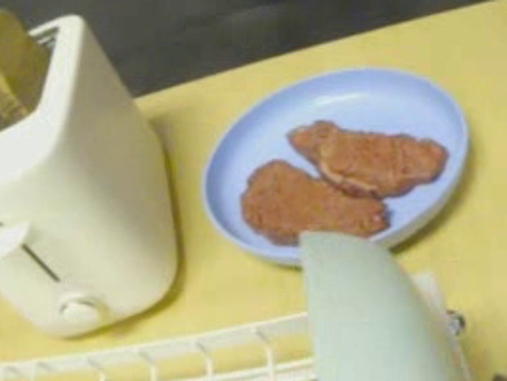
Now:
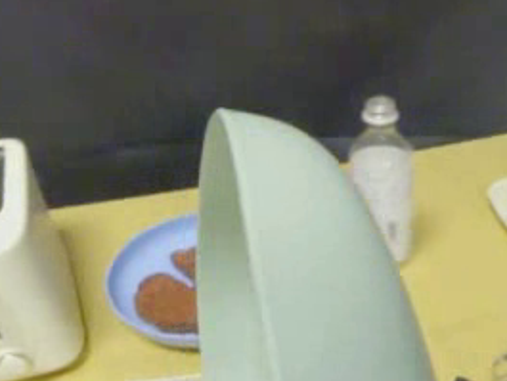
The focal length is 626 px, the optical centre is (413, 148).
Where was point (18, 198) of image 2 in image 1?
[60, 91]
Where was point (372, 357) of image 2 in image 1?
moved
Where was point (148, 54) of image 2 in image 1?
out of view
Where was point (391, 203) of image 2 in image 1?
out of view
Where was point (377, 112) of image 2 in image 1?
out of view
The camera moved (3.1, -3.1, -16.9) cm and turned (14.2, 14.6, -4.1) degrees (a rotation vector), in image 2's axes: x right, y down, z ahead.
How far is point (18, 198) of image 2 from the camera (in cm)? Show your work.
In image 1: (60, 91)
Lens distortion: too large to triangulate
Depth ≈ 45.6 cm
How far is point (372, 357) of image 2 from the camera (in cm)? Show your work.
In image 1: it moved, so can't triangulate
Depth ≈ 8.8 cm
